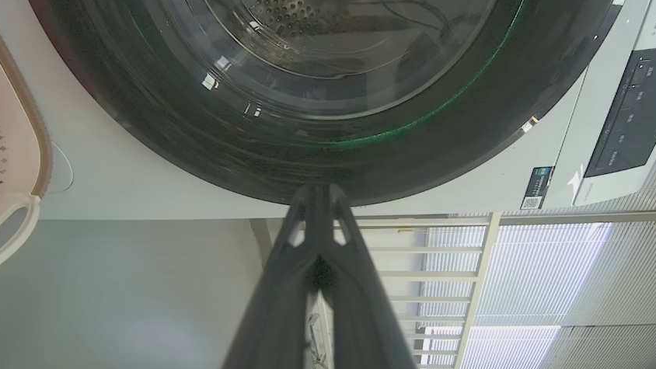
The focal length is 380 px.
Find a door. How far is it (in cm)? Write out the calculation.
Location: (560, 16)
Edges: (47, 34), (596, 34)
Apparent span = 596 - 47 = 549 px
Actual span ~ 46.4 cm
Distance = focal length * actual span / apparent span = 380 * 46.4 / 549 = 32.1 cm
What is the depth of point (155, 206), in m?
0.463
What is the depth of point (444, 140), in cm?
38.1
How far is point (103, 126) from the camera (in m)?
0.407
